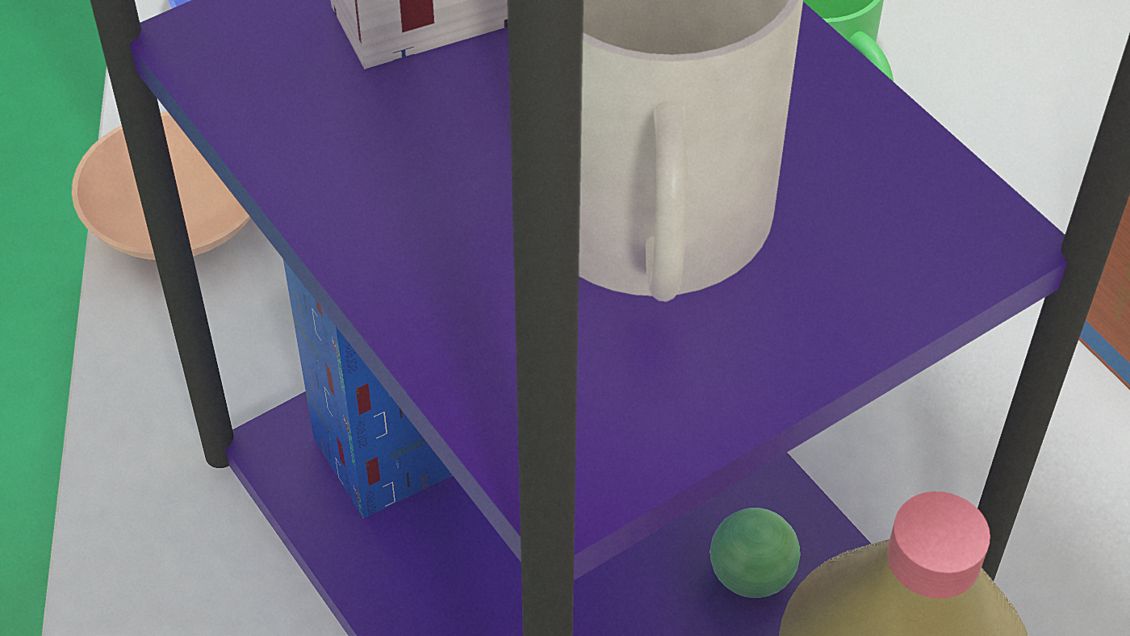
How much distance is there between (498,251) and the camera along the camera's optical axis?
692 mm

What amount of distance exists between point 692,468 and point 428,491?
349 mm

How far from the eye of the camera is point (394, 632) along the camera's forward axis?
91.5cm

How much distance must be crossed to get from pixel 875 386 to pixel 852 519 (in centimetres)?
32.1

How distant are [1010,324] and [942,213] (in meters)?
0.365

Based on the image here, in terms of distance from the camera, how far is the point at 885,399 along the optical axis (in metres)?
1.020

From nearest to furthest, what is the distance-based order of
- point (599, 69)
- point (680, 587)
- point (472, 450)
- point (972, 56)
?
point (599, 69) < point (472, 450) < point (680, 587) < point (972, 56)

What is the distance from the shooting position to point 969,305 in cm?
67.8

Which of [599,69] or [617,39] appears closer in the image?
[599,69]

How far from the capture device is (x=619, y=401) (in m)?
0.651

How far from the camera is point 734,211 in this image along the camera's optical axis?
65.7 cm

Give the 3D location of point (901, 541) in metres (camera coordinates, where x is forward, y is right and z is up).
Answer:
(0.602, 0.106, -0.070)

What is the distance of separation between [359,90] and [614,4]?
11.5cm

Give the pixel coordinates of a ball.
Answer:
[755, 553]

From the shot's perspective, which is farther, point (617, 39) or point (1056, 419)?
point (1056, 419)

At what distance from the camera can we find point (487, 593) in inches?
36.53

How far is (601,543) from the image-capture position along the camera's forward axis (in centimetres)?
62.0

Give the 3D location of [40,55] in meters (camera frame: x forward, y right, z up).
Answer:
(2.187, -0.596, 0.299)
